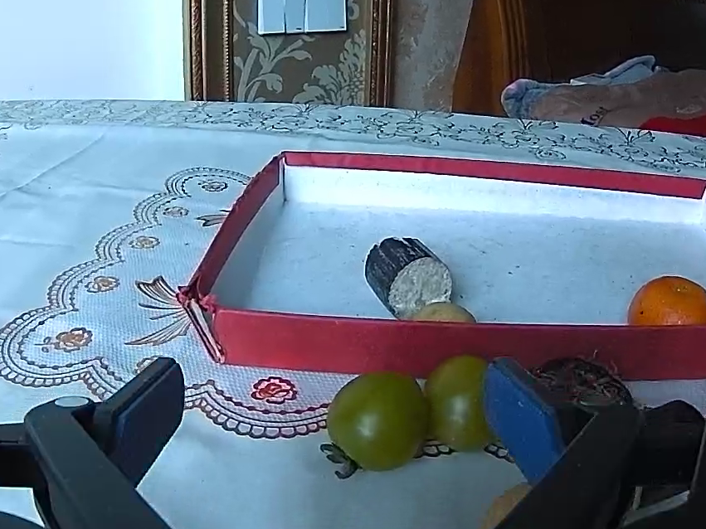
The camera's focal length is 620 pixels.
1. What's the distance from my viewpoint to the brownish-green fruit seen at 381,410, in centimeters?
19cm.
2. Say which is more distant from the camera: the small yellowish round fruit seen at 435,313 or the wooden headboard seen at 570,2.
The wooden headboard.
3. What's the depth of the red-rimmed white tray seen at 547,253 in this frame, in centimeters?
35cm.
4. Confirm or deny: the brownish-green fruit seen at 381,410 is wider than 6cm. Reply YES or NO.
NO.
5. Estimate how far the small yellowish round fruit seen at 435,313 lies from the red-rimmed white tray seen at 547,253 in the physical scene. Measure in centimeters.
13cm.
